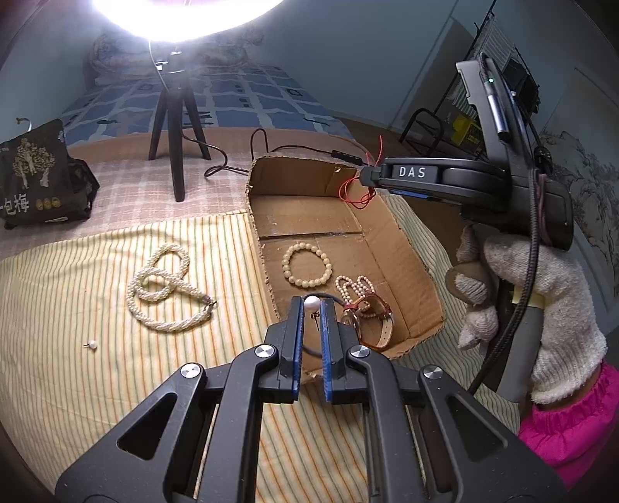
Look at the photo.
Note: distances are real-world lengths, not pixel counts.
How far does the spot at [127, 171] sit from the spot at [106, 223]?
4.5 inches
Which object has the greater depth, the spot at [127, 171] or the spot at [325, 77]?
The spot at [325, 77]
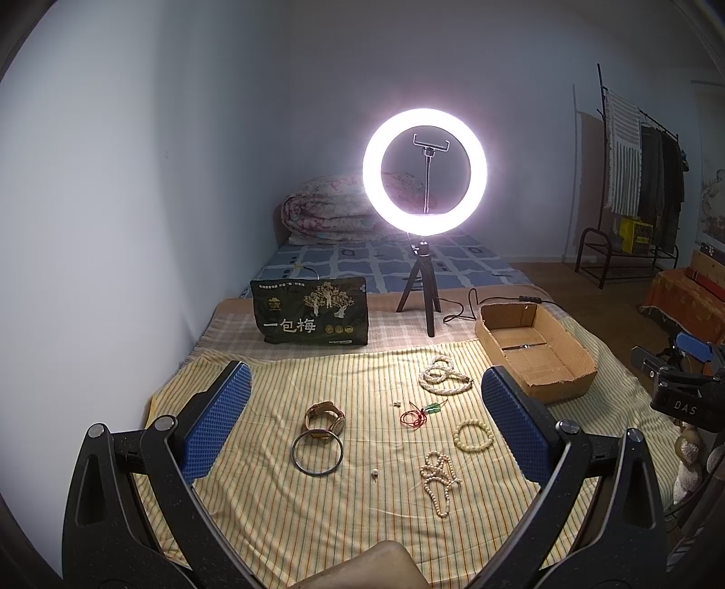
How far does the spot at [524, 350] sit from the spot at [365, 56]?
72.0 inches
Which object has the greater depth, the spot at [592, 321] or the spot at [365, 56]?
The spot at [365, 56]
